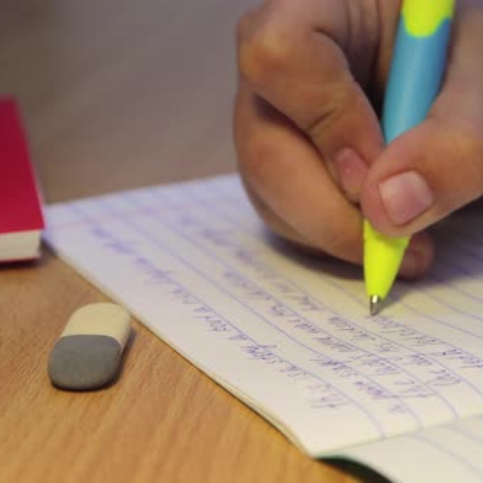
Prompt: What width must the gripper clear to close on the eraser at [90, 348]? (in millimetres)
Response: I'd estimate 15 millimetres.

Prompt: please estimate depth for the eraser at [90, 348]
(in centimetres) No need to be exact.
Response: The camera is 37 centimetres from the eraser at [90, 348].

